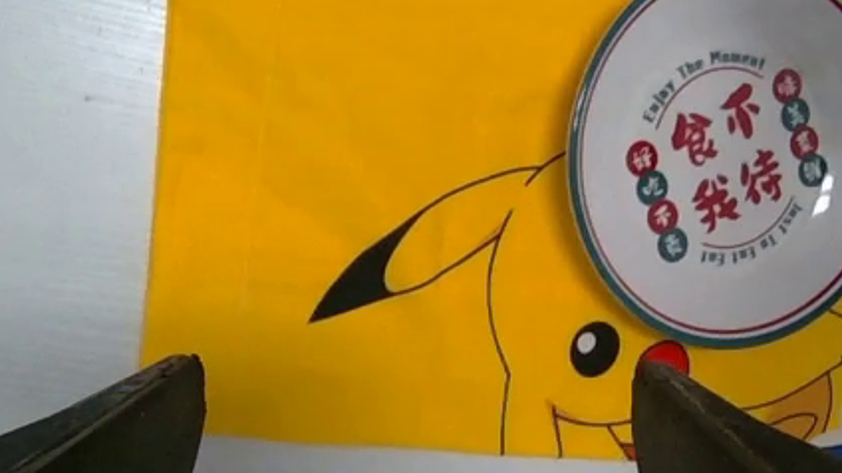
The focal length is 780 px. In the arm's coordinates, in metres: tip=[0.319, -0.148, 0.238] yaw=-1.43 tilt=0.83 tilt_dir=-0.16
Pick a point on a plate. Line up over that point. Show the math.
Plate: at (737, 144)
Where the gripper would land: (283, 276)
Gap right in the picture ≈ 0.238 m
Gap up in the picture ≈ 0.067 m
Picture right, in the arm's axes = (cos(yaw), sin(yaw)) = (cos(-1.43), sin(-1.43)) = (0.140, -0.990)
Picture up, in the arm's axes = (-sin(yaw), cos(yaw)) = (0.990, 0.140)
Move = gap right · picture right + gap up · picture up = 0.238 · (0.140, -0.990) + 0.067 · (0.990, 0.140) = (0.100, -0.226) m
Goal = tip + move = (0.319, -0.148) + (0.100, -0.226) = (0.419, -0.374) m
Distance to move = √(0.100² + (-0.226)²) = 0.247 m
Lined up before the move (within 0.02 m)? 0.247 ≥ 0.02, so no
